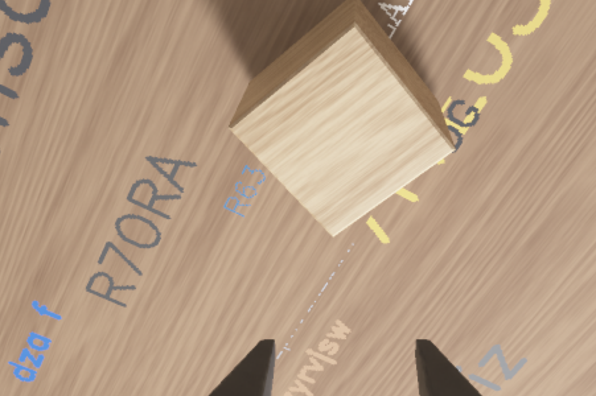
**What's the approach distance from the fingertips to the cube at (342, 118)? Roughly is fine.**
Approximately 4 inches

